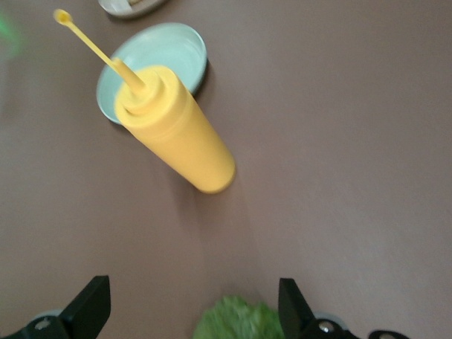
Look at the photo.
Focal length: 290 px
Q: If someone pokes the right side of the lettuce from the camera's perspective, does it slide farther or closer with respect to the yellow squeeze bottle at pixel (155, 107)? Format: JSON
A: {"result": "closer"}
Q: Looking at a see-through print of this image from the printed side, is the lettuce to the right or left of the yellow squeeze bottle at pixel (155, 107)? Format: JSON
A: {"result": "right"}
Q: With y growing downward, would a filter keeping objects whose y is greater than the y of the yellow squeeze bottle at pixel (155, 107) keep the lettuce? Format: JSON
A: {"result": "yes"}
